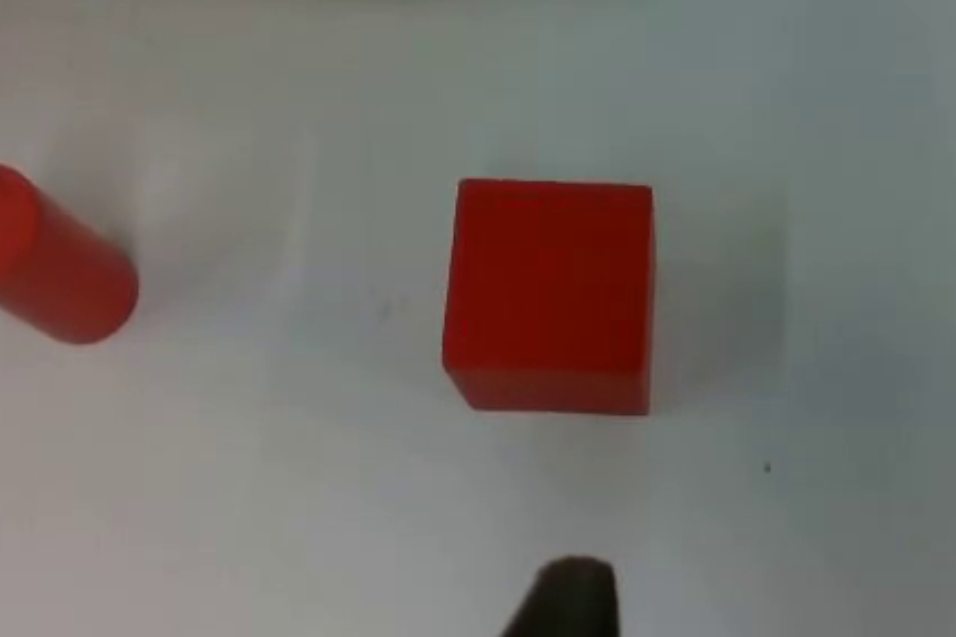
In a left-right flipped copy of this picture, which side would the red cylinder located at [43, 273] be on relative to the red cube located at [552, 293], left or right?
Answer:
right
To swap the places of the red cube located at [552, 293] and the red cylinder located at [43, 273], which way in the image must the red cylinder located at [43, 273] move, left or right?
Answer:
right
